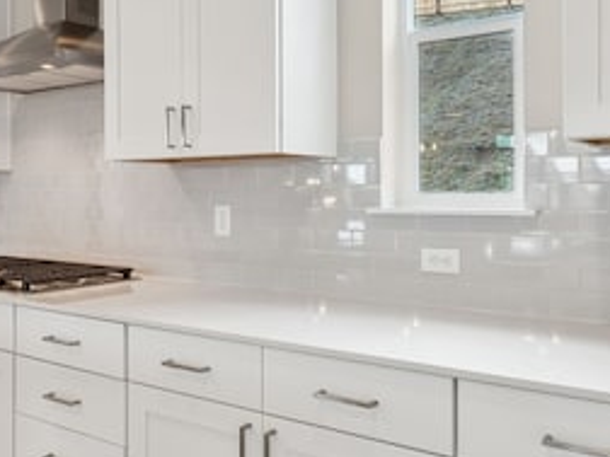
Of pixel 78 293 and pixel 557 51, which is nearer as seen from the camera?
pixel 557 51

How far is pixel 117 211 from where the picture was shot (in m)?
3.00

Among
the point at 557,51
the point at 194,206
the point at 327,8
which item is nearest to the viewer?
the point at 557,51

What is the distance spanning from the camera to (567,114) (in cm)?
162

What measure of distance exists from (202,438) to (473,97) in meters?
1.30

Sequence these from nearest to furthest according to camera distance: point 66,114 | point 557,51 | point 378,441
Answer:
point 378,441 < point 557,51 < point 66,114

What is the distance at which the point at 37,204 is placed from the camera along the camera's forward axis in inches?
132

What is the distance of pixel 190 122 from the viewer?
7.54 feet

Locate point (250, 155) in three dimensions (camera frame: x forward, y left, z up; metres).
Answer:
(2.22, 0.18, 0.23)

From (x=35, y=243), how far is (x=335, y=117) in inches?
71.0

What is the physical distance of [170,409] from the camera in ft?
6.26

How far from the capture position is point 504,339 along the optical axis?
171cm

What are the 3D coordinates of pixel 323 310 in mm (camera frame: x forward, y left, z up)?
(2107, -50, -243)

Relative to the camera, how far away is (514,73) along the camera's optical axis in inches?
83.7

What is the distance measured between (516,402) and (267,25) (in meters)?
1.32

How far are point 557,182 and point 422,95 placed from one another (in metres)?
0.56

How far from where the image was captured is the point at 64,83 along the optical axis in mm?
3128

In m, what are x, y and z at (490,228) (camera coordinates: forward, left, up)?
(2.06, -0.53, 0.00)

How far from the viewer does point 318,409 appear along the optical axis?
164 centimetres

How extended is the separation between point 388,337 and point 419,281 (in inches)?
19.4

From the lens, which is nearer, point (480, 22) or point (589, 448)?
point (589, 448)

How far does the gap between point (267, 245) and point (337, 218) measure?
12.1 inches

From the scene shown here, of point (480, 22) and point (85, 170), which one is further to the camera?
point (85, 170)
